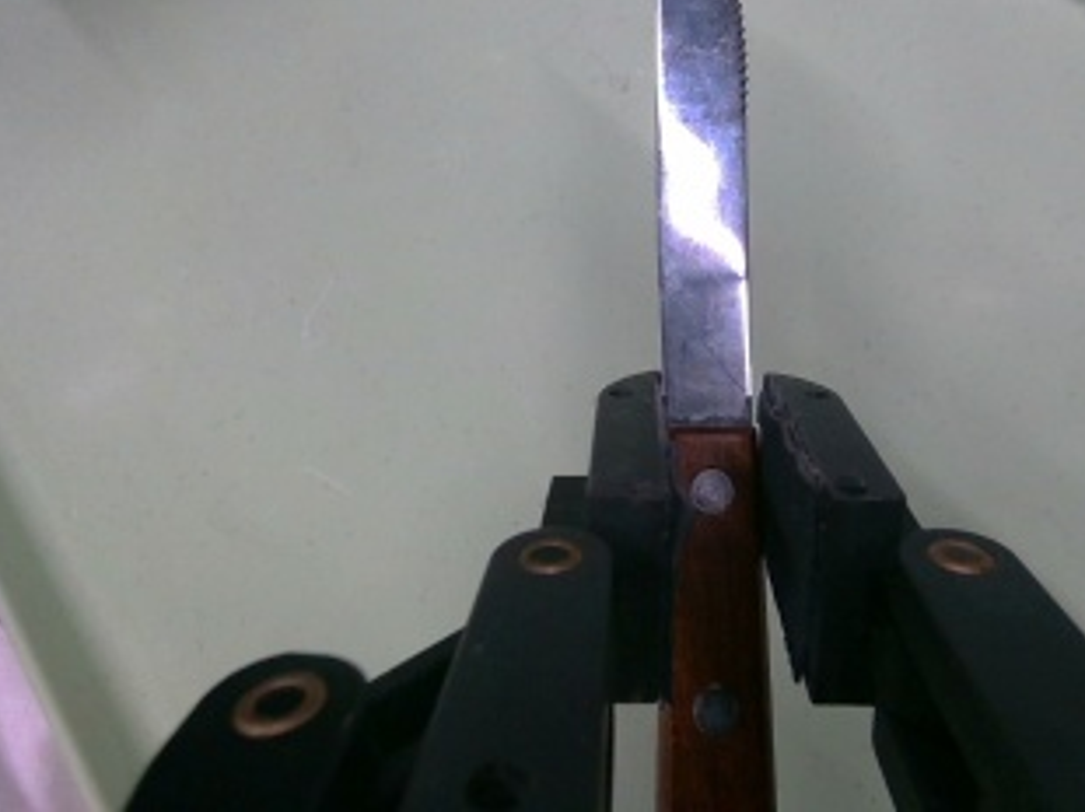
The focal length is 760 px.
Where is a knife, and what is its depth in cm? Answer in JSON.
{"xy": [715, 761], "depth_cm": 8.1}
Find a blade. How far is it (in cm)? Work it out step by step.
Location: (698, 26)
Endpoints: (658, 200), (742, 198)
Size in the image = √((742 - 658)² + (200 - 198)²) = 84 px
Real size ≈ 1.1 cm
Depth = focal length · real size / size in the image = 760 · 1.1 / 84 = 10.0 cm
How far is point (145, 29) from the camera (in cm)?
23.0
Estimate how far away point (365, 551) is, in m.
0.157
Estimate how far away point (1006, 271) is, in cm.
15.4
